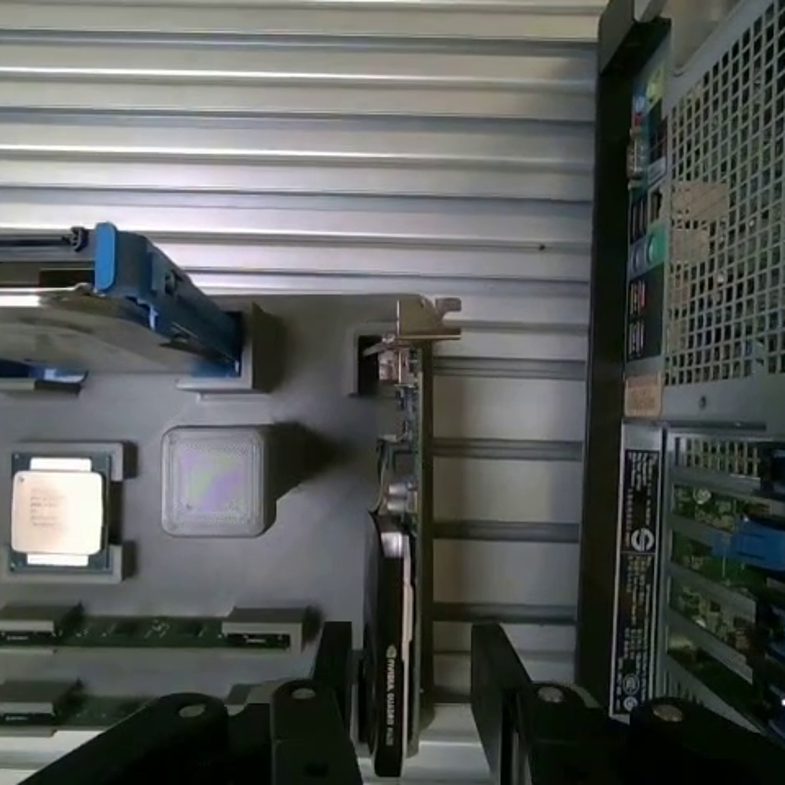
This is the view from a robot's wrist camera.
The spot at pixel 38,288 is 16 centimetres above the table.
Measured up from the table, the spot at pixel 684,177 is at 7 centimetres.
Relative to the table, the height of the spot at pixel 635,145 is 3 centimetres.
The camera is 31 centimetres above the table.
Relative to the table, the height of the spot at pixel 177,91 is 0 centimetres.
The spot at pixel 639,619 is 2 centimetres above the table.
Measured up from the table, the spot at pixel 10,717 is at 4 centimetres.
